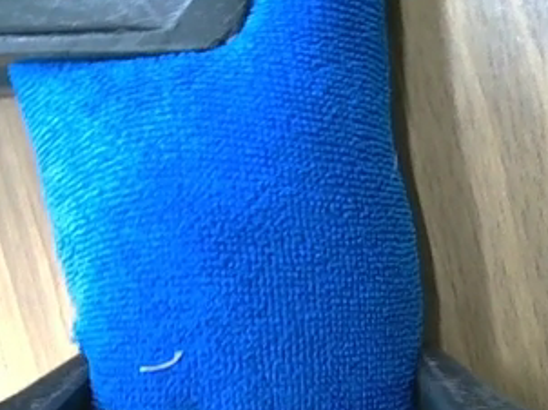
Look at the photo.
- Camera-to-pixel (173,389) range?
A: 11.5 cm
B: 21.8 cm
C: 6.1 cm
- A: 11.5 cm
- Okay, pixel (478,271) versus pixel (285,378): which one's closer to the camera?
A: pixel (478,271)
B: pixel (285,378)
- B: pixel (285,378)
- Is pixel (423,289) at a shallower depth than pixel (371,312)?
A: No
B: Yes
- A: No
